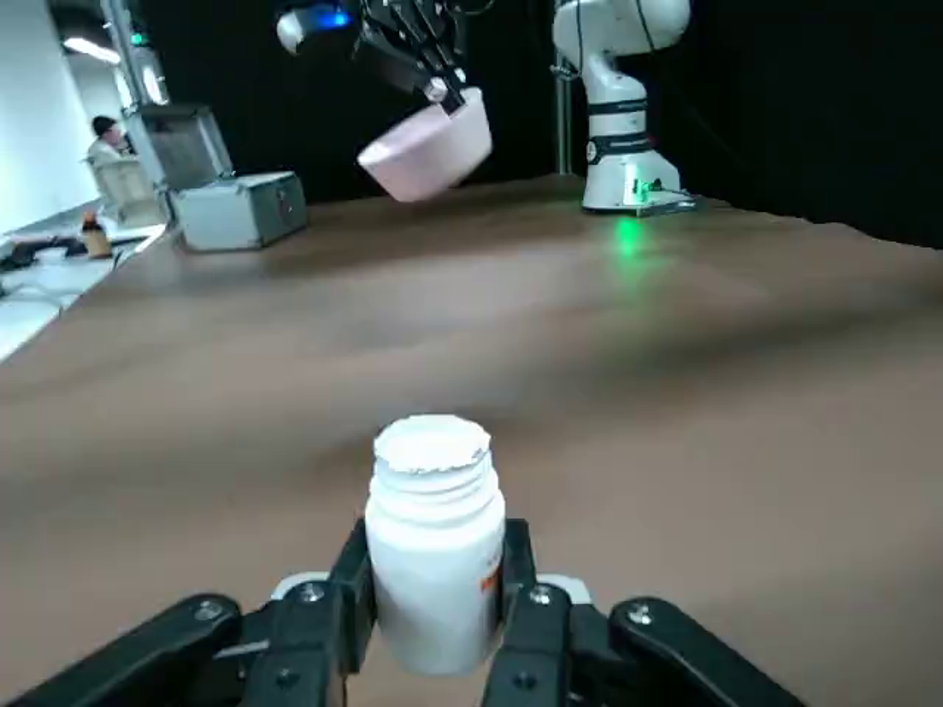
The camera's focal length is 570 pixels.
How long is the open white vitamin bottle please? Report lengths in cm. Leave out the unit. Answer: 6.0
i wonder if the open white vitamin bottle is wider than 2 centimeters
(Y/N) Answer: Y
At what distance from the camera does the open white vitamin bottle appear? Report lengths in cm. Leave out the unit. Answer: 12.2
